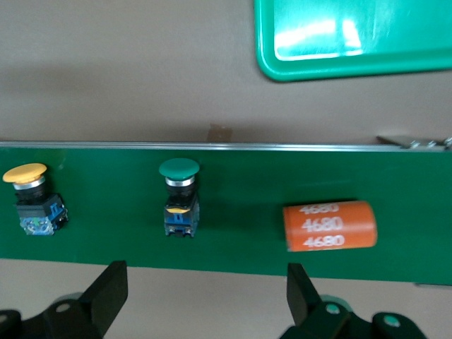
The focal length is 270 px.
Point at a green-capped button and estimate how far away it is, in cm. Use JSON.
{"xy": [179, 169], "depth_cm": 26.8}
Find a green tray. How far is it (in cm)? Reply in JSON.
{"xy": [308, 39], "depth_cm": 30.2}
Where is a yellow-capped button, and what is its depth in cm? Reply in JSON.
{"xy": [22, 174], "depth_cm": 27.6}
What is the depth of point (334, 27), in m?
0.296
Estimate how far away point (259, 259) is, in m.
0.309
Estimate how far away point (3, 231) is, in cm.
33.3
